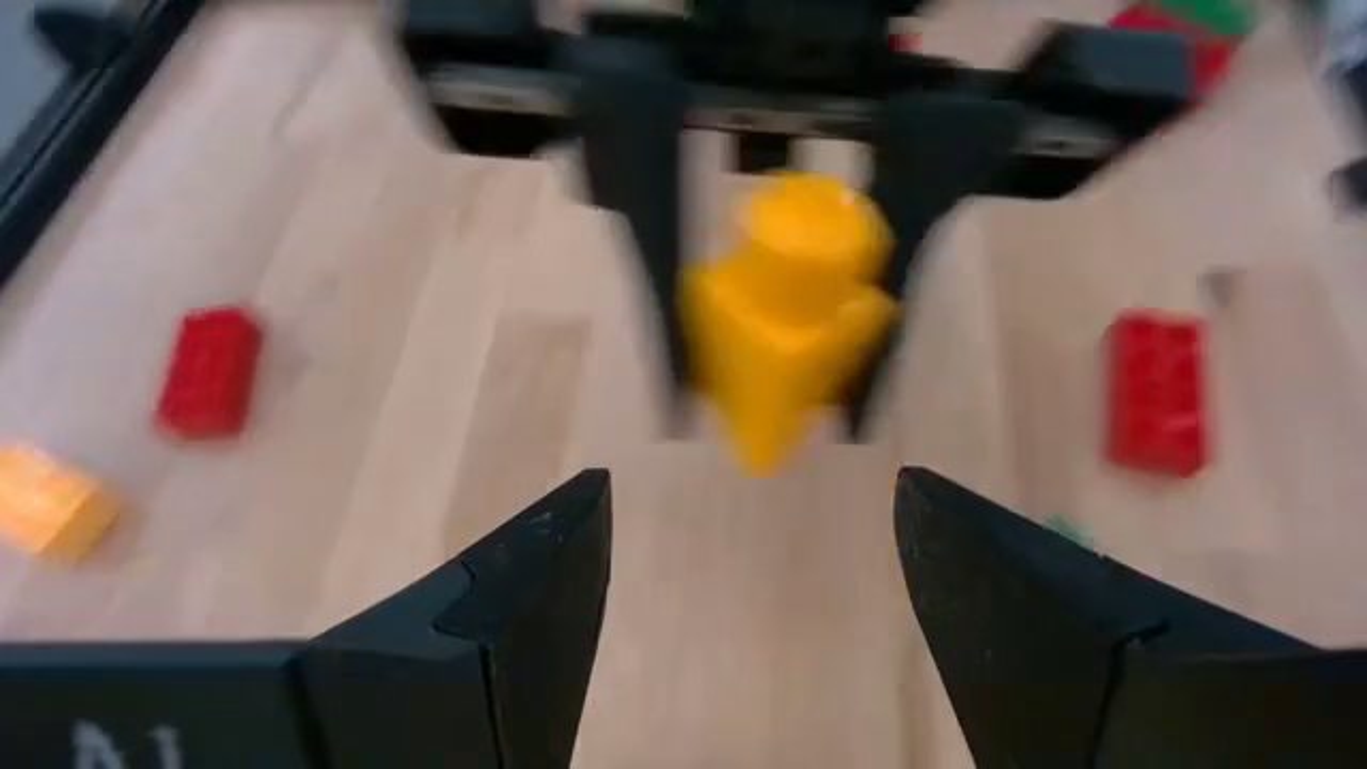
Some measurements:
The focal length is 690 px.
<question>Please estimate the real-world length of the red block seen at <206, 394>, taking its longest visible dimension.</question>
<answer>Best guess, 6.6 cm.</answer>
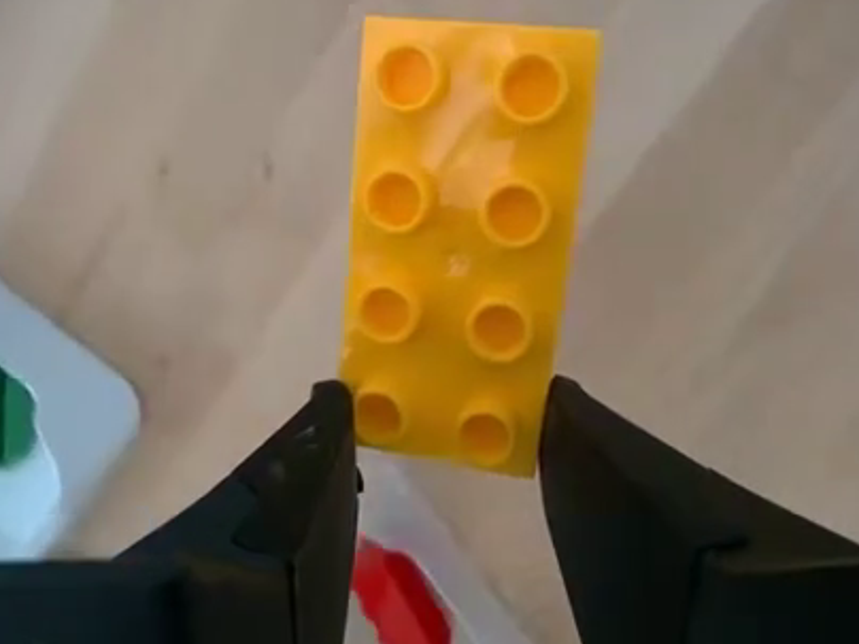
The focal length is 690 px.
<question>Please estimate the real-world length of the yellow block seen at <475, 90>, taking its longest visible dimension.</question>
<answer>Best guess, 6.0 cm.</answer>
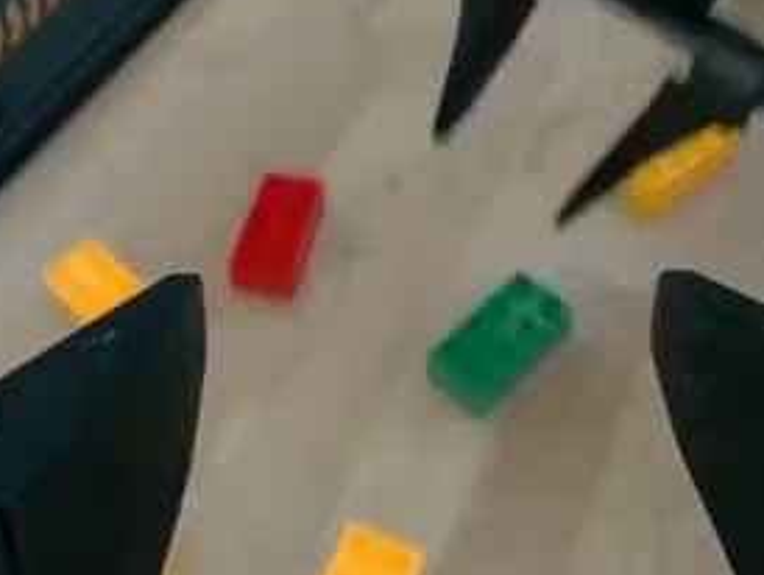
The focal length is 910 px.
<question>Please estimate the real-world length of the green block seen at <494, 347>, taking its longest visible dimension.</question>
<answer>Best guess, 6.5 cm.</answer>
